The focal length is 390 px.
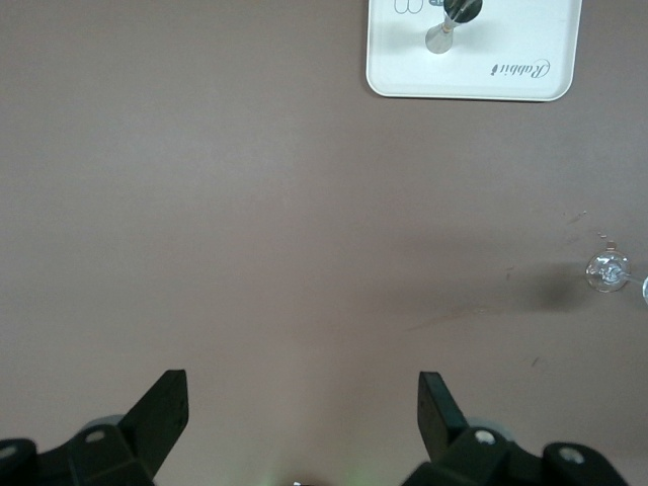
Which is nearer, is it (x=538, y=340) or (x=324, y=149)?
(x=324, y=149)

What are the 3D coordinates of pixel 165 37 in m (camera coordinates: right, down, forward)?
(-0.246, -0.318, 0.591)

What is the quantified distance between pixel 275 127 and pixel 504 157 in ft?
1.179

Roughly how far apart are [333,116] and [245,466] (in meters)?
0.621

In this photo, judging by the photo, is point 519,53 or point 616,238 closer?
point 519,53

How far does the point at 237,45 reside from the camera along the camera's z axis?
0.591 m

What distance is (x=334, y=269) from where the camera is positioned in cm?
64.1

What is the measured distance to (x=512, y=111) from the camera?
1.962 feet

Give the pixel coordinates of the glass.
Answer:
(609, 271)

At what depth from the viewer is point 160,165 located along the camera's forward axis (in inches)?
24.43

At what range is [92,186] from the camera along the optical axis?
0.627 m

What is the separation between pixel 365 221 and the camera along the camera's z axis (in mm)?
628

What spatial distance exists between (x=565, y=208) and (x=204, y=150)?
0.579 metres

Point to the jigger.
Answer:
[453,20]

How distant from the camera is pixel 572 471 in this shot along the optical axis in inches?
3.58

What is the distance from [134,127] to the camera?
612 mm

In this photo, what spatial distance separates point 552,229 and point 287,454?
0.590m

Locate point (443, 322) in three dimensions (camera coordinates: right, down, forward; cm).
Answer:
(19.4, 12.5, 65.1)

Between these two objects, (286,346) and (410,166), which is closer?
(410,166)
